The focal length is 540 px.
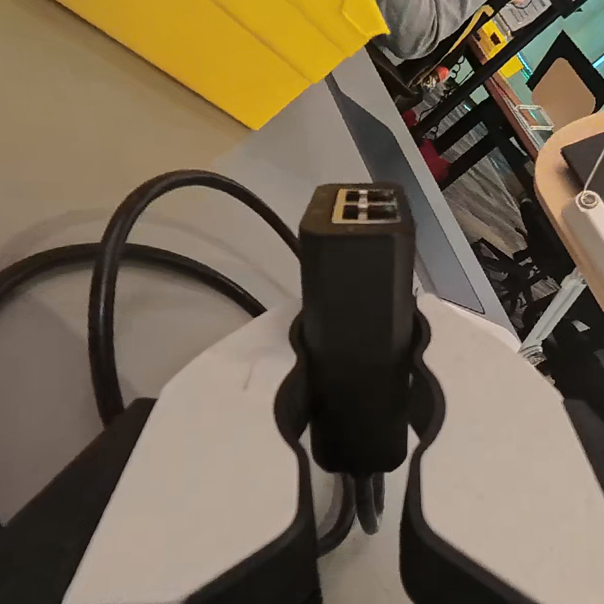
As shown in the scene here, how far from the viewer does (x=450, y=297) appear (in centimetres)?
46.2

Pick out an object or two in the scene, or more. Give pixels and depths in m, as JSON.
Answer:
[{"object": "small black switch", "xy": [355, 308], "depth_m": 0.098}]

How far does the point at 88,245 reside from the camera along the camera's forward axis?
0.202 m

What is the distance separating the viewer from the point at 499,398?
0.294ft

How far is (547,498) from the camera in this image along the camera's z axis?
0.070m

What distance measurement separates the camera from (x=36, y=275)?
0.188 meters

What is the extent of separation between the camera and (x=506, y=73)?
2.967m
